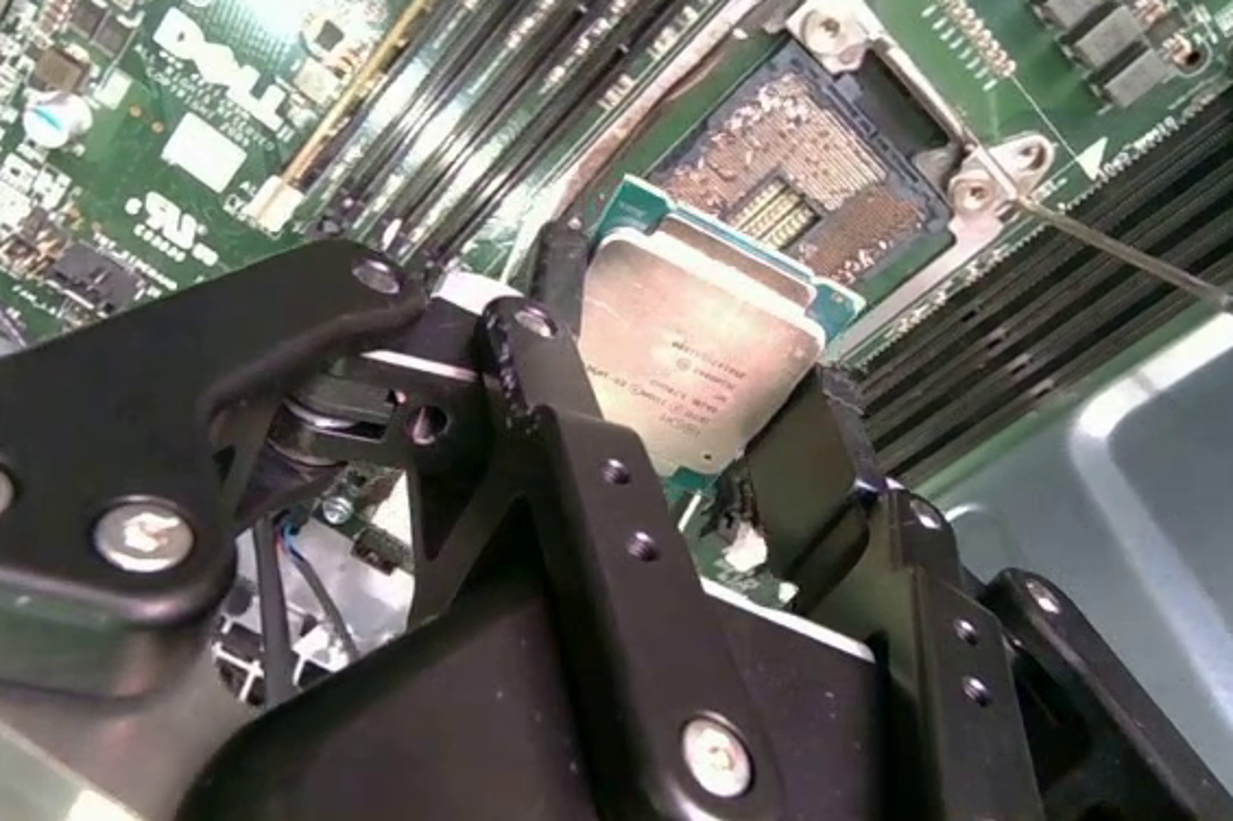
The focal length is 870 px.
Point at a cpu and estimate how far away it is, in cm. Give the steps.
Position in the image: (701, 350)
Edge pixels: (593, 244), (783, 405)
Size in pixels = sqrt((783 - 593)^2 + (405 - 244)^2) = 249 px
Real size: about 4.4 cm
Depth = focal length * real size / size in pixels = 870 * 4.4 / 249 = 15.4 cm
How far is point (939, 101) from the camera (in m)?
0.160
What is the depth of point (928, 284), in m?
0.191
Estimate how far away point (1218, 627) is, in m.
0.160
